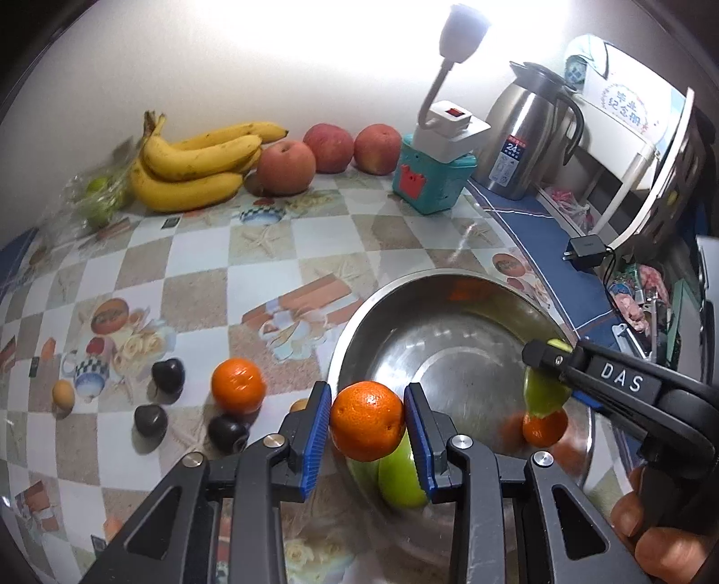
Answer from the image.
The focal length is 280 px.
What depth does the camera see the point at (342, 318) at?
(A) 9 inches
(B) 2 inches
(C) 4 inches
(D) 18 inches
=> A
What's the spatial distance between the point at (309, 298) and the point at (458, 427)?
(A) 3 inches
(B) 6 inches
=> B
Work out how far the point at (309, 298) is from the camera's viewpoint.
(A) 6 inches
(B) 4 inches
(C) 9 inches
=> C
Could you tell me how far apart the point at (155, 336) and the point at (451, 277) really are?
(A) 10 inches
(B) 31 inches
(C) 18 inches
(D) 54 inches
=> A
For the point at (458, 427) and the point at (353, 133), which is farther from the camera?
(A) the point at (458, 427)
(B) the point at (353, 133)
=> B
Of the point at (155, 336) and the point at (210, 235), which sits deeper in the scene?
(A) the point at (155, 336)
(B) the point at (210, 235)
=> B
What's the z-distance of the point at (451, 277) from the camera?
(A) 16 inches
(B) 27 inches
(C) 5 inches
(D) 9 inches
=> D
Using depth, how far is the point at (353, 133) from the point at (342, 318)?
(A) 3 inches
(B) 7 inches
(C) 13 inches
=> C
